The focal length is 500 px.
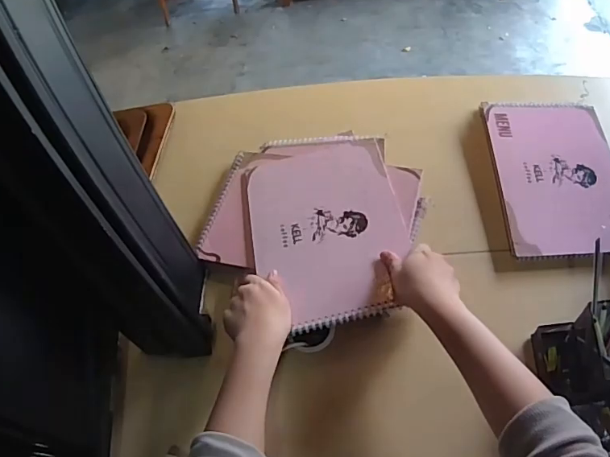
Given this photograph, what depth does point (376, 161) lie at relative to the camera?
73.6cm

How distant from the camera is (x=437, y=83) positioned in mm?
885

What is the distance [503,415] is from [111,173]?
1.464ft

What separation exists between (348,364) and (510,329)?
21.7cm

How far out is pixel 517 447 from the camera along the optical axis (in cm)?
38.0

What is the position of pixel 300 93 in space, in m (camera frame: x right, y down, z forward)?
(-0.012, -0.259, 0.930)

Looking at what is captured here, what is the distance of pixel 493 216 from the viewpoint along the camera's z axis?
27.42 inches

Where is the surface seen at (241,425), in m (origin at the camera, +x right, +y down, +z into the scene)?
(-0.069, 0.202, 0.481)

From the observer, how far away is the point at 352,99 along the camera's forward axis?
90.9 centimetres

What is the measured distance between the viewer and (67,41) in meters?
0.386

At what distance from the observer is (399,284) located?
56.8 centimetres

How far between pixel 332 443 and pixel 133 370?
29.9 cm

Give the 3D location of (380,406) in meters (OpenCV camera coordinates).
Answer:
(0.091, 0.220, 0.579)

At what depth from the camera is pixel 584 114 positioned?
0.753 meters

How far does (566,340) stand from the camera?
1.845 ft
